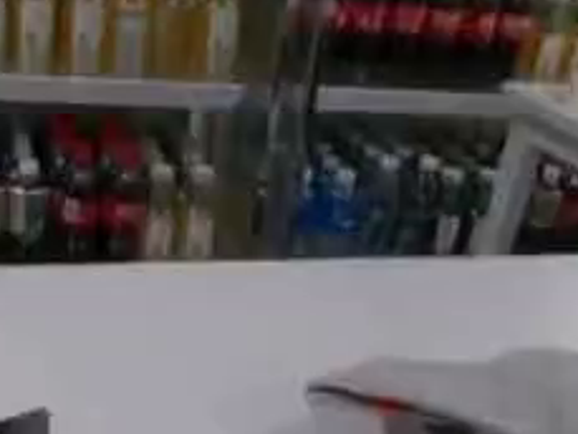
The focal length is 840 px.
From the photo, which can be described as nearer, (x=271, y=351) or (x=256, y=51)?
(x=271, y=351)

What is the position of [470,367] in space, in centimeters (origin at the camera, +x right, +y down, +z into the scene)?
(9.3, 7.9, 45.5)

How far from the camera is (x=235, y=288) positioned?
1.836ft

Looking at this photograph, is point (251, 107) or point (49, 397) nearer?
point (49, 397)

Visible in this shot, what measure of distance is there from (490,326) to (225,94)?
83.1 cm

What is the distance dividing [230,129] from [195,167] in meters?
0.087

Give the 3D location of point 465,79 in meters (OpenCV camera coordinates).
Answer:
(0.305, -0.242, 1.531)

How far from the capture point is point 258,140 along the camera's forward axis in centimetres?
133.1

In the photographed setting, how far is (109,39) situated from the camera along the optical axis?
125.0 cm

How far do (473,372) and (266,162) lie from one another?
2.907 ft

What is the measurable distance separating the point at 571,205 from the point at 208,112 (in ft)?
2.431

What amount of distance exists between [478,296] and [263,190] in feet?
2.451

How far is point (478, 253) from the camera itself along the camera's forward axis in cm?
146.2

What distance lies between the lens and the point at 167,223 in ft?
4.532

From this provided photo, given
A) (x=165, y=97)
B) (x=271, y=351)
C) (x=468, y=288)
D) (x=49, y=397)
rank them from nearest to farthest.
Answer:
(x=49, y=397) → (x=271, y=351) → (x=468, y=288) → (x=165, y=97)

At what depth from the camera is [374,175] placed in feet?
4.943

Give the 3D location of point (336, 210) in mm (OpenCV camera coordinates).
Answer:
(78, -11, 1485)

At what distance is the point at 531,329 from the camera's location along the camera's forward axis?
58.3cm

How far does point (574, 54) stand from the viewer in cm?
158.5

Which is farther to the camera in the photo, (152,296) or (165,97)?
(165,97)

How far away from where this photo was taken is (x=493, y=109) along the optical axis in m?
1.501

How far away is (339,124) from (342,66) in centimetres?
22.3

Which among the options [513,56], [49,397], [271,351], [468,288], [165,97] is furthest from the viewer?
[513,56]
